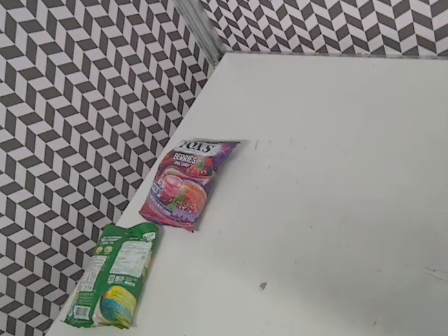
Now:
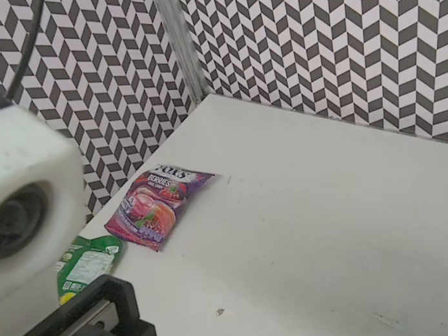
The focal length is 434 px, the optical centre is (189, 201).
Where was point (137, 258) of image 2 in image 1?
[174, 242]
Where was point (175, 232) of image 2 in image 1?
[208, 209]
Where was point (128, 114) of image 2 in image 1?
[145, 92]
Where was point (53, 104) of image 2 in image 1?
[66, 101]
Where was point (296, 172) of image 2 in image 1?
[326, 123]
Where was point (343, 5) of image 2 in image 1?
out of view
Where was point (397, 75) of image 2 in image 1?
out of view
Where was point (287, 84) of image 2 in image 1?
[305, 28]
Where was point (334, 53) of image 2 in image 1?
out of view
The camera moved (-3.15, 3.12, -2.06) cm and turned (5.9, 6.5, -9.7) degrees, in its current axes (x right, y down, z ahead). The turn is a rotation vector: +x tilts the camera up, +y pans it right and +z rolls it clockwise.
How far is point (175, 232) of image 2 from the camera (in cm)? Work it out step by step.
Same point in image 1: (208, 209)
Lens distortion: small
Without the rotation = (208, 209) rotated by (-5.9, -6.5, 9.7) degrees = (153, 253)
Parallax in x = 153 - 175 = -22 px
Pixels from centre = 153 - 189 = -36 px
Depth = (focal length · move right - pixels from centre · move ahead) / parallax = (434 · (-3.15) - (-36) · (-2.06)) / (-22) = (-1367.1 - 74.16) / (-22) = -1441.26 / (-22) = 65.5 cm
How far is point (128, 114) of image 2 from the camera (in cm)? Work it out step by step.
Same point in image 1: (145, 92)
Lens distortion: small, but non-square pixels can throw off triangulation
Depth by eye ≈ 82.3 cm
